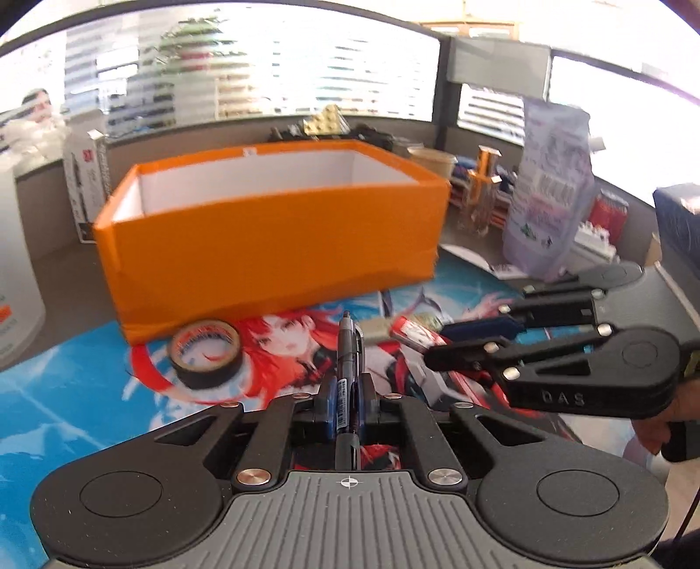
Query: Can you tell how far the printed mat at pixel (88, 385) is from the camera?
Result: 18.0 centimeters from the camera.
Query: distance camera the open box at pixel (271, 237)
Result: Around 21.9 centimeters.
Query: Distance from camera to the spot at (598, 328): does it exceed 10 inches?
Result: Nope.
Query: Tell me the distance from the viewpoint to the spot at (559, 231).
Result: It's 31.1 centimeters away.
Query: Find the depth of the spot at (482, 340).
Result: It's 17.3 centimeters away.
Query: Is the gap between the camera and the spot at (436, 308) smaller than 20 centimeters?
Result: Nope.
